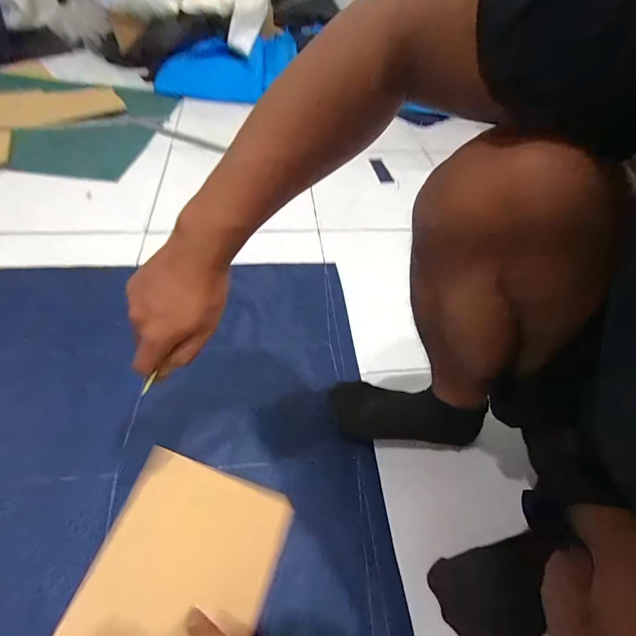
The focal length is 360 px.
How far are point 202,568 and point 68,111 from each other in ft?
4.836

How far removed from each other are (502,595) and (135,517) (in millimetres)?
481

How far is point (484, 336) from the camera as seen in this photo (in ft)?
0.985

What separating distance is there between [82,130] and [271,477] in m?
1.246

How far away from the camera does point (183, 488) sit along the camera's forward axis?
50.7cm

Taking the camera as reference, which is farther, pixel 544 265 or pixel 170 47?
pixel 170 47

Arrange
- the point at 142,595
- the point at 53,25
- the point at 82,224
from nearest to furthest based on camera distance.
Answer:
the point at 142,595
the point at 82,224
the point at 53,25

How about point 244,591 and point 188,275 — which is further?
point 244,591

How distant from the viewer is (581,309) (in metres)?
0.265

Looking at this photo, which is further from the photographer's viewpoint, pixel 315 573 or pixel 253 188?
pixel 315 573

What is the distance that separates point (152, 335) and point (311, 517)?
338 millimetres

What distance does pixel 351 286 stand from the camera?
104.1cm

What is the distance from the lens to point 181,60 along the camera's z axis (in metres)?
1.421

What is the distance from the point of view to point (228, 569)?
47.9cm

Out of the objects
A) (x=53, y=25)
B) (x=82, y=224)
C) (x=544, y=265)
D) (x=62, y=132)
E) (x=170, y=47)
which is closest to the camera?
(x=544, y=265)

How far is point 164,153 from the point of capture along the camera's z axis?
1125 millimetres

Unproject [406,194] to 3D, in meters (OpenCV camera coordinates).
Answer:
(0.247, -0.344, 0.997)

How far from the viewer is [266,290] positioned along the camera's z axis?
71.9cm

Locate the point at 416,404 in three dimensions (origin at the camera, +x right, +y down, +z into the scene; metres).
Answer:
(0.157, 0.137, 0.567)

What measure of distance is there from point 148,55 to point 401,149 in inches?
47.04

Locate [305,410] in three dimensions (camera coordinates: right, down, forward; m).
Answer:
(-0.019, 0.146, 0.561)

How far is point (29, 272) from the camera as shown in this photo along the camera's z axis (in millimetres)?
722

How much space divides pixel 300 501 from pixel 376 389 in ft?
0.657
